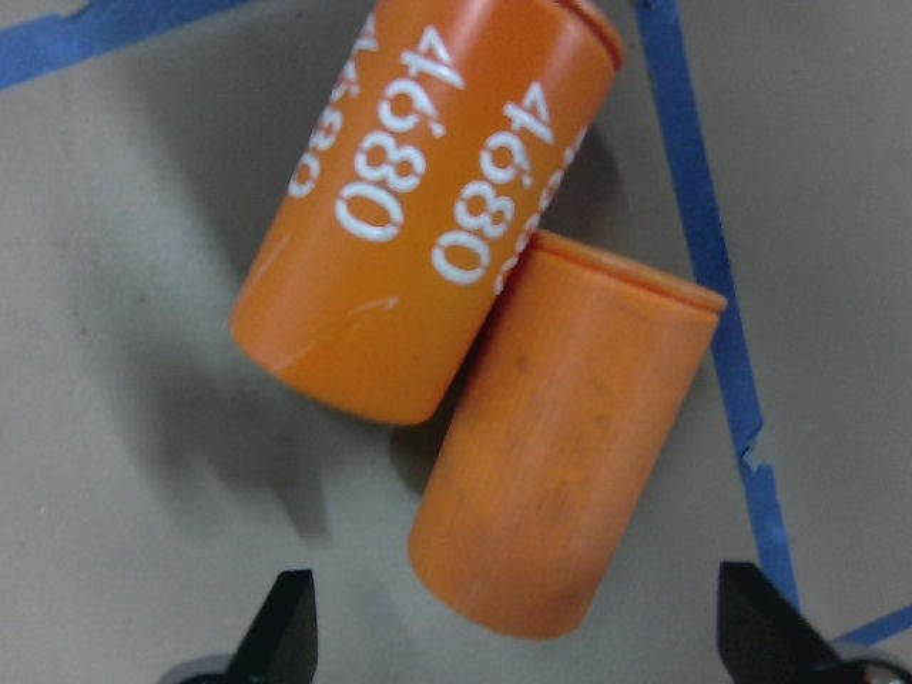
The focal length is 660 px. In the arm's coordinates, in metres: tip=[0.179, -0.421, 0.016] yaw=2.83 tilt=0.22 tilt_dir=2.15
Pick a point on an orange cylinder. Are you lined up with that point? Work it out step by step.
Orange cylinder: pixel (460, 110)
Spot straight below the gripper: (511, 581)
Offset right in the image: about -0.014 m
Offset up in the image: about 0.106 m
Image right, in the arm's axes = (cos(yaw), sin(yaw)) = (cos(2.83), sin(2.83)) = (-0.952, 0.307)
Image up, in the arm's axes = (-sin(yaw), cos(yaw)) = (-0.307, -0.952)
Move = offset right * image right + offset up * image up = -0.014 * (-0.952, 0.307) + 0.106 * (-0.307, -0.952) = (-0.019, -0.105) m
Target = tip + move = (0.179, -0.421) + (-0.019, -0.105) = (0.160, -0.526) m
Length of the move = sqrt((-0.019)^2 + (-0.105)^2) = 0.107 m
Lined up (within 0.02 m)? 0.107 >= 0.02, so no
